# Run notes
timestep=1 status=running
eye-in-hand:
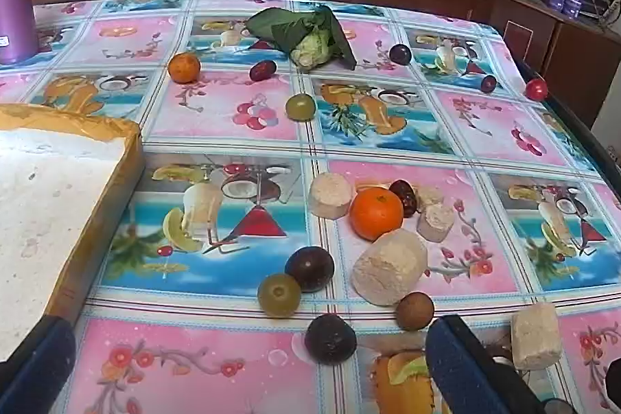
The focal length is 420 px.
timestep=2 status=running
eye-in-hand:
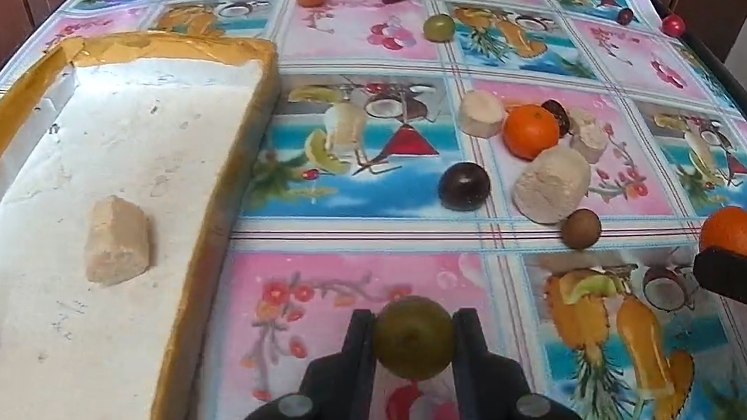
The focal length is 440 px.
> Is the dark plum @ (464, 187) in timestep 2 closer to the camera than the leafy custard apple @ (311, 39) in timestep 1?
Yep.
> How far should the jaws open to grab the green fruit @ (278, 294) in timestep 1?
Approx. 0.022 meters.
